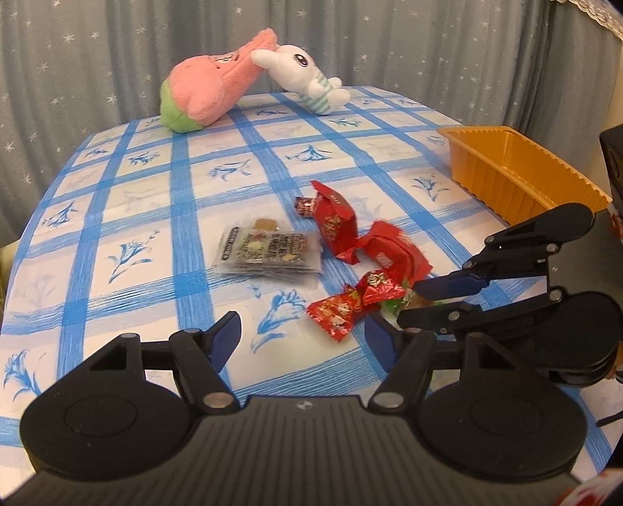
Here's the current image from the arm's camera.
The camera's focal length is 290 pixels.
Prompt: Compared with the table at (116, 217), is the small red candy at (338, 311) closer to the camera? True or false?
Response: True.

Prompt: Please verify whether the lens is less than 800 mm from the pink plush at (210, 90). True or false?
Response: True.

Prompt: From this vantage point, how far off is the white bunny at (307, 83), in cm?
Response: 45.3 cm.

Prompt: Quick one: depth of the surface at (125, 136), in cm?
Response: 48.1 cm.

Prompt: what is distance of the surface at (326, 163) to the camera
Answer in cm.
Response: 36.8 cm.

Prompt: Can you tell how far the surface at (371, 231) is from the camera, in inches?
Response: 10.0 in.

